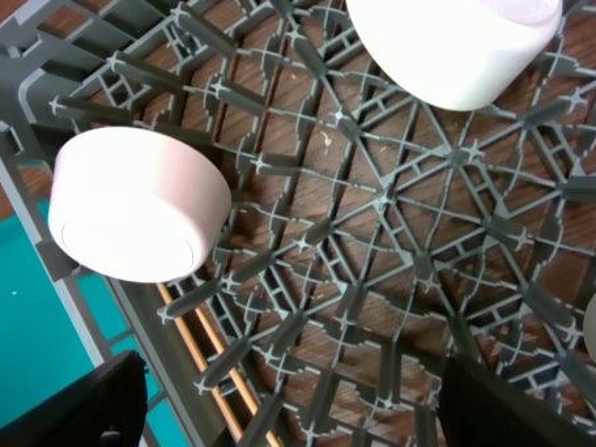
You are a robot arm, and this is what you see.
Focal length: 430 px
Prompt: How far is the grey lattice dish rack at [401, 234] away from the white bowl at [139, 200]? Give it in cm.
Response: 18.3 cm.

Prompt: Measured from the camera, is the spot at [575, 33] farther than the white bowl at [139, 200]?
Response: Yes.

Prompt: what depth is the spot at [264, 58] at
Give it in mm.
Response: 311 mm.

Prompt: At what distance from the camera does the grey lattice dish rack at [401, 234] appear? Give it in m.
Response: 0.312 m.

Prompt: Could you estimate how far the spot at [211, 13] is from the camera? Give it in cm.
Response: 33.9 cm.

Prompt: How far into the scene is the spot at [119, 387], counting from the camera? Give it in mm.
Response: 81 mm.

